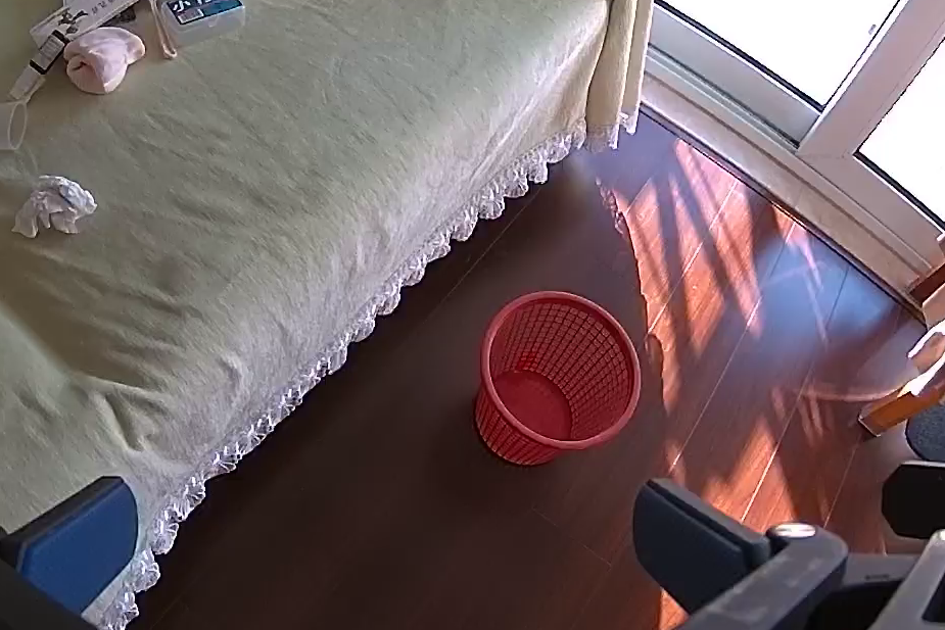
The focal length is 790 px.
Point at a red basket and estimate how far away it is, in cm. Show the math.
Position in the image: (557, 361)
Opposite edges: (550, 459), (569, 293)
Size in the image = sqrt((569 - 550)^2 + (459 - 293)^2) = 167 px
Actual size: about 22.2 cm
Depth = focal length * actual size / size in the image = 790 * 22.2 / 167 = 105.0 cm
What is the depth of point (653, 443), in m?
1.06
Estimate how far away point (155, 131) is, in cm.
73.9
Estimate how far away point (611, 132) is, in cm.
110.3
